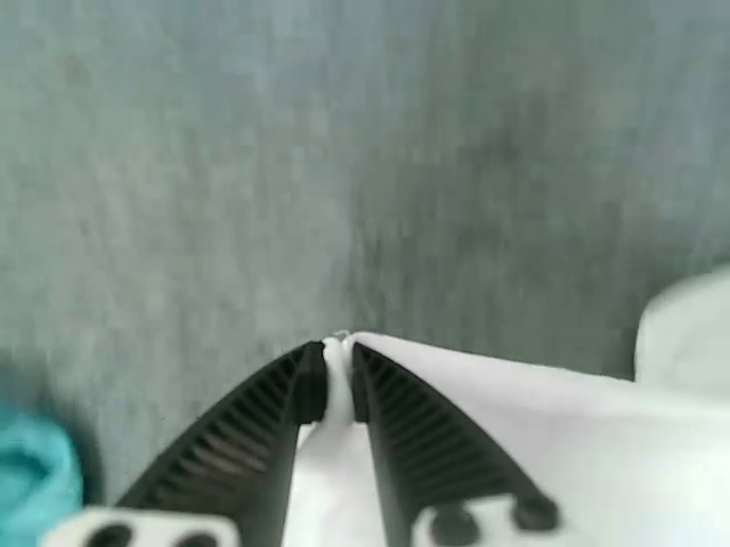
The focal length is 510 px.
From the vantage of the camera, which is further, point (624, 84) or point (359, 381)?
point (624, 84)

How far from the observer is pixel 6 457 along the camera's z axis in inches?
8.65

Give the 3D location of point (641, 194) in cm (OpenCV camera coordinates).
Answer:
(13.0, -3.8, 24.1)

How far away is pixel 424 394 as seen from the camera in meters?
0.110

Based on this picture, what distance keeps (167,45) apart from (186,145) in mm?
46

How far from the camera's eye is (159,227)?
239 mm

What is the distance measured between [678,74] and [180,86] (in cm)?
23.0

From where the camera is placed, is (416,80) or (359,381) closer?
(359,381)

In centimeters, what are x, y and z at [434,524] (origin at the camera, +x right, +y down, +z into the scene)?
(1.0, 3.6, 7.5)

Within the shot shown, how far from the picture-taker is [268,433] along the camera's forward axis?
3.85 inches

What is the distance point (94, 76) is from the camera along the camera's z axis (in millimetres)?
237

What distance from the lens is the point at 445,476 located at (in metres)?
0.087

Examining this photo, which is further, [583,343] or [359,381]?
[583,343]

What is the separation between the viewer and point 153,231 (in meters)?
0.239

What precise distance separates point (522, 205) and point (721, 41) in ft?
0.396

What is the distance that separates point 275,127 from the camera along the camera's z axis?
0.782 feet

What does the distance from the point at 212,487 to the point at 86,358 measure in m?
0.187

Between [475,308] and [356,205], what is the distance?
0.073 meters

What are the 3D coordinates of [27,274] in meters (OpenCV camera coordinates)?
(-0.155, -0.001, 0.239)

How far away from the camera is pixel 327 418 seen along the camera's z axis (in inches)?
4.93
